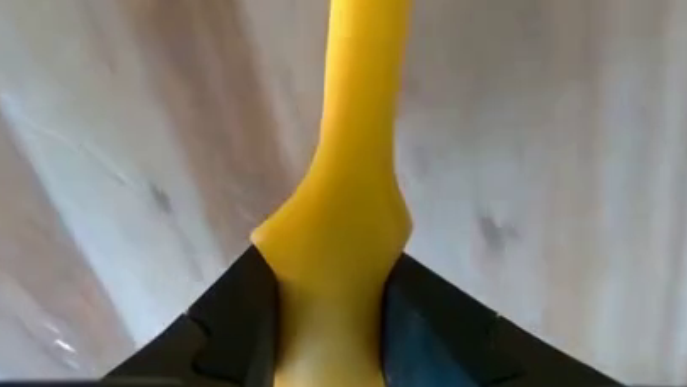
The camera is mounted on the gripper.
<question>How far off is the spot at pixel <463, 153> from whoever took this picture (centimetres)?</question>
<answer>about 10.3 cm</answer>
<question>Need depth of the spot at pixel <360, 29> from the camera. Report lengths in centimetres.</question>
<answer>about 7.6 cm</answer>
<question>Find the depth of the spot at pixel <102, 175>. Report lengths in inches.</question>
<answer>about 3.5 in</answer>
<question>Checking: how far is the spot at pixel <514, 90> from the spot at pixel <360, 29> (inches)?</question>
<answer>about 1.4 in</answer>
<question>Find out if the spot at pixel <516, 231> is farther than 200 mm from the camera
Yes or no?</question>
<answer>no</answer>
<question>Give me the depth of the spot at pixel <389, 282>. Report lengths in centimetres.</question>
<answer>about 9.3 cm</answer>
